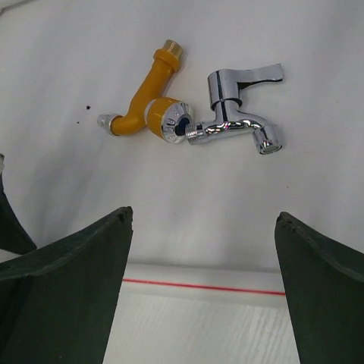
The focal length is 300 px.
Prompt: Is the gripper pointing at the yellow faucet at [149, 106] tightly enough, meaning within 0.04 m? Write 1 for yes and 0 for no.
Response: 0

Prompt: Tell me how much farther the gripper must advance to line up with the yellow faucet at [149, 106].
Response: around 14 cm

